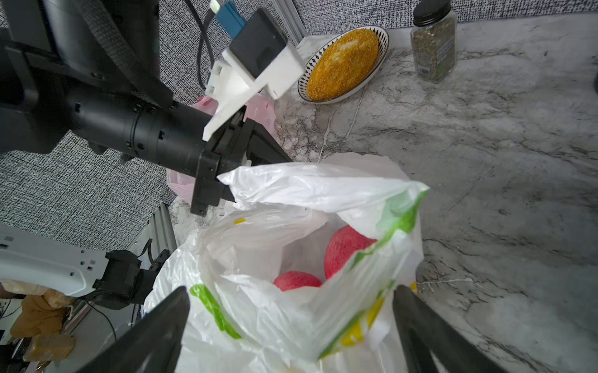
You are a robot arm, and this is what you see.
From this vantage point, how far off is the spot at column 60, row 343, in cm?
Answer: Depth: 57.9cm.
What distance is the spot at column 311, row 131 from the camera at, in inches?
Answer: Looks like 18.8in.
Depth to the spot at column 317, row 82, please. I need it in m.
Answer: Its depth is about 0.445m.
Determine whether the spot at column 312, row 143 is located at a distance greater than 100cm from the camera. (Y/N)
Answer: N.
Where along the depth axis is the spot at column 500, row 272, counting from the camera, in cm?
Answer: Estimated at 21.0cm.
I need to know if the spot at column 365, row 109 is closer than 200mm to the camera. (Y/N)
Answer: N.
